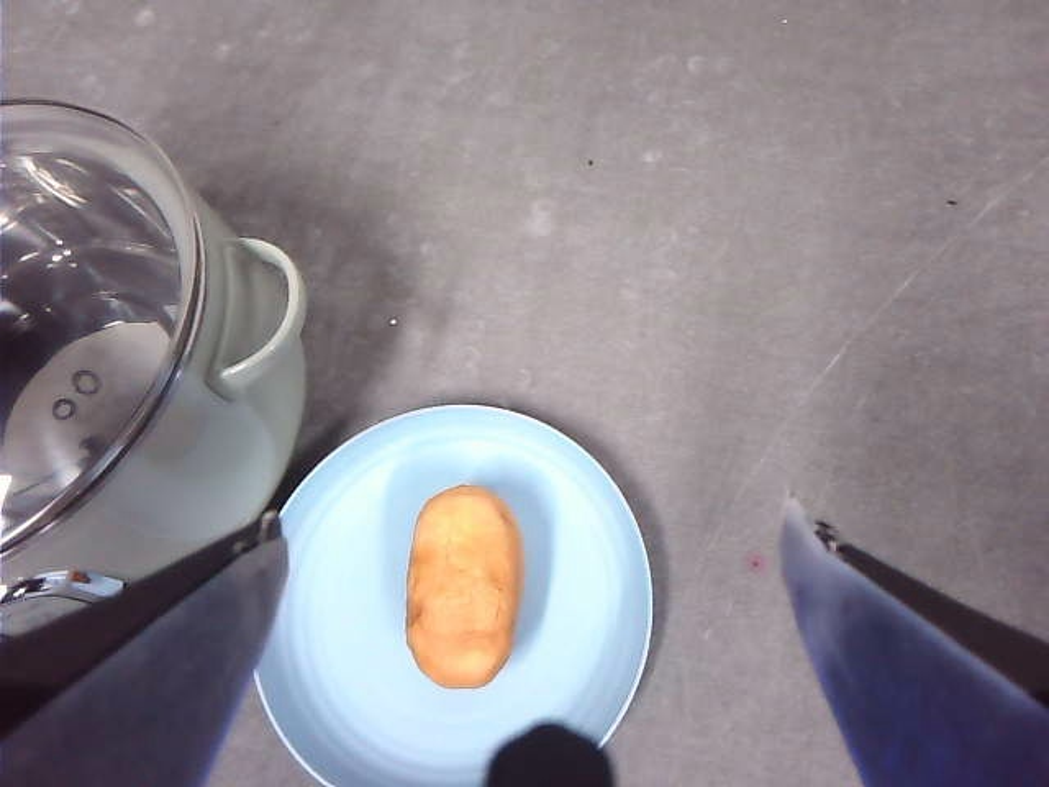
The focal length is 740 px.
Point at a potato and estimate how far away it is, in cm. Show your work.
Pixel: (464, 566)
Edge pixels: (464, 486), (464, 687)
Span in pixels = 687 − 486 = 201 px
Actual span ≈ 9.1 cm
Depth = focal length × actual span ÷ span in pixels = 740 × 9.1 ÷ 201 = 33.5 cm
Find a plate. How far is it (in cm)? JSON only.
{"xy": [405, 745], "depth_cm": 36.1}
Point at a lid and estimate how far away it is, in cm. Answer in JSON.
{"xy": [95, 220], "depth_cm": 39.8}
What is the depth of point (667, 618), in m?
0.377
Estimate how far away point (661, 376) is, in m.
0.429
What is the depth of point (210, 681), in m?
0.064
